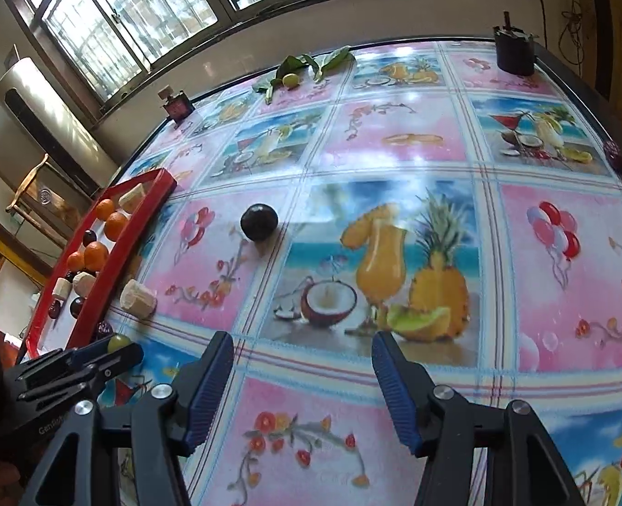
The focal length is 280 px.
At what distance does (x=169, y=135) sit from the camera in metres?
0.50

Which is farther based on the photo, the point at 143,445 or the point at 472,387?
the point at 472,387

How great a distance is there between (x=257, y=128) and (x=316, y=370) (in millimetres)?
302

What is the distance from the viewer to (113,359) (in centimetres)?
15.6

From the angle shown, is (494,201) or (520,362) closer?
(520,362)

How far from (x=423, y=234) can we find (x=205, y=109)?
532 millimetres

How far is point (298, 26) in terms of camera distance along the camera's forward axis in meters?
0.89

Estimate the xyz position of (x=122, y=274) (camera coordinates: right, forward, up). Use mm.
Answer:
(-208, 261, -22)

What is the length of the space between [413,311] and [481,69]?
0.35 meters

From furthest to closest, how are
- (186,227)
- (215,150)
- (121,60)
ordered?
(121,60) > (215,150) > (186,227)

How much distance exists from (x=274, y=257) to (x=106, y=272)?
188 millimetres

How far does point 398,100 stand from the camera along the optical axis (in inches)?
10.37

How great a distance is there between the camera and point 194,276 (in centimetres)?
21.3

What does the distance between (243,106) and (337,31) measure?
0.83 m

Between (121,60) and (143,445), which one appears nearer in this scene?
(143,445)

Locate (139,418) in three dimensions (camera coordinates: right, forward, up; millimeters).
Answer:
(-46, 56, -44)

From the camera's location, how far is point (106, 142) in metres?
1.58

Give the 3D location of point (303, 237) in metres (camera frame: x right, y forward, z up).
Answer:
(-0.005, 0.195, 0.011)

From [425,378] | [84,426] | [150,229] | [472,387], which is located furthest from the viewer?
[150,229]

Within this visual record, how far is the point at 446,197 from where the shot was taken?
17.1cm

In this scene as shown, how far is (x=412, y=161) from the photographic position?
201 mm

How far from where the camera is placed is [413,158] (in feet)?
0.67

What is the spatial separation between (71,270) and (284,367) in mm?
369
